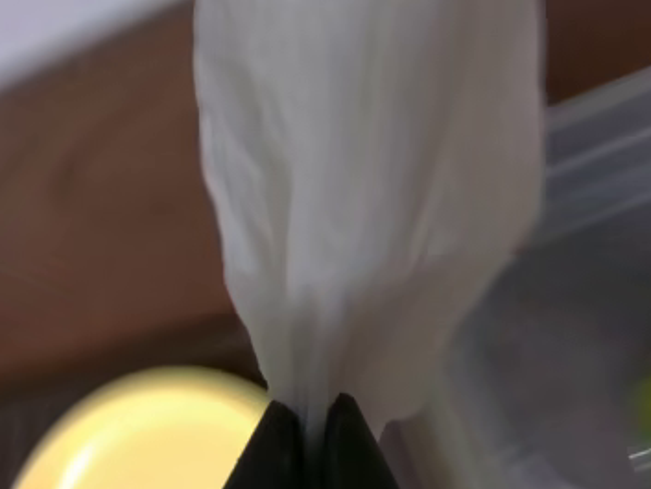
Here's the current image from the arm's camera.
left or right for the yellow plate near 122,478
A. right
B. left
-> B
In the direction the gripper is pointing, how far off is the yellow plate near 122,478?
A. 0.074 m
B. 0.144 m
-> B
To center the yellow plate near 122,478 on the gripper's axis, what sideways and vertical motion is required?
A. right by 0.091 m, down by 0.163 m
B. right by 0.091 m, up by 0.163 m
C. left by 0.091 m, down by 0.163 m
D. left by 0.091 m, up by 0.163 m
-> C
